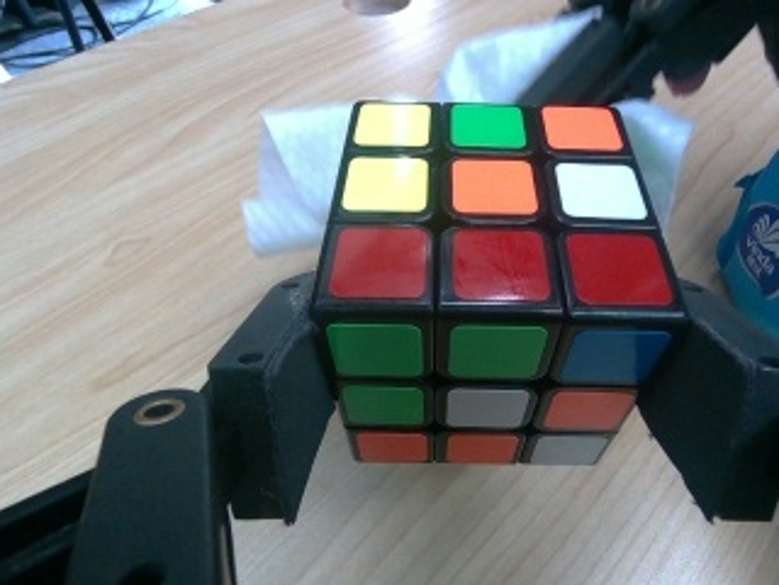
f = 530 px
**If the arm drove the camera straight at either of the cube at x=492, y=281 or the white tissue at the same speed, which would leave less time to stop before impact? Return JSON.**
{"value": "the cube"}

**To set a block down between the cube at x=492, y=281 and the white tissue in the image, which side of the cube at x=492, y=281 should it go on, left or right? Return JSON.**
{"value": "left"}

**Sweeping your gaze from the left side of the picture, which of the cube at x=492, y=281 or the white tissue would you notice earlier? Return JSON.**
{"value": "the white tissue"}

